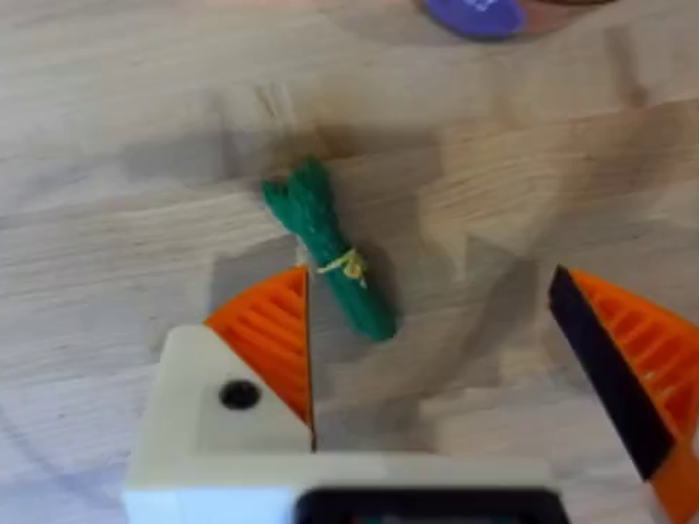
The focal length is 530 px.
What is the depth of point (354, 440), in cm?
30.5
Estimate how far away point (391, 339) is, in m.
0.300
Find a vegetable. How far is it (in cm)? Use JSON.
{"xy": [331, 253], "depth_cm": 27.0}
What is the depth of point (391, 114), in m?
0.287
